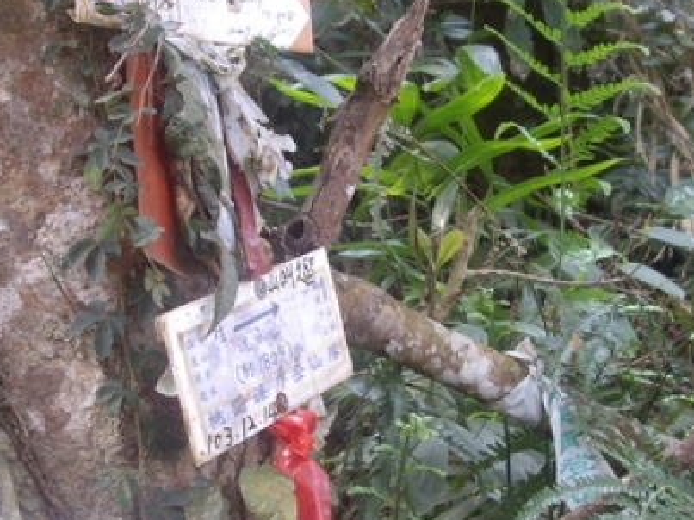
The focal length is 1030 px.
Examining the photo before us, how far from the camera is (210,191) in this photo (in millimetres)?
919

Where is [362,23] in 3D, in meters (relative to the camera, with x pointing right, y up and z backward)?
(0.04, 0.52, -2.31)

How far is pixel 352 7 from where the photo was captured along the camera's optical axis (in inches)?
70.9

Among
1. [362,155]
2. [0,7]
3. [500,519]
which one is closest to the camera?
[0,7]

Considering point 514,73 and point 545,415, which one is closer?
point 545,415

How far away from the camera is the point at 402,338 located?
1.16 m

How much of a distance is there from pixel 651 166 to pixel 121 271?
2.14 m

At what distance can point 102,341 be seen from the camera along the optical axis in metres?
0.90

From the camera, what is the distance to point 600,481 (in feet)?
3.44

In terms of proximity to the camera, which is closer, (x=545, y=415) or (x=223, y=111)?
(x=223, y=111)

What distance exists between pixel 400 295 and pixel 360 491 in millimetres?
597

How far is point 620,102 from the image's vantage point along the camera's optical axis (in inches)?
118

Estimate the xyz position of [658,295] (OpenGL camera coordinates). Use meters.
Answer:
(0.53, -0.06, -1.71)

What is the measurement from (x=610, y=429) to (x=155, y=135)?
1.98 ft

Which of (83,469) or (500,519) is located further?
(500,519)

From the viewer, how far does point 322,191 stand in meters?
1.09

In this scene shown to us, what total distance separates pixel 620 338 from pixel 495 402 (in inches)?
10.0

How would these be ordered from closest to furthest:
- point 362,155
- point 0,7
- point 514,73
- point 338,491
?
point 0,7
point 362,155
point 338,491
point 514,73

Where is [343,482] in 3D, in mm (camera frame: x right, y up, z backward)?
(-5, -359, -1643)

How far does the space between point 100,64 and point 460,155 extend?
0.73 m

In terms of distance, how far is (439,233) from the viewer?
1502 mm

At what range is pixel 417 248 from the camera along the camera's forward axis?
1496mm

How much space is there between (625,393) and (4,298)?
91cm
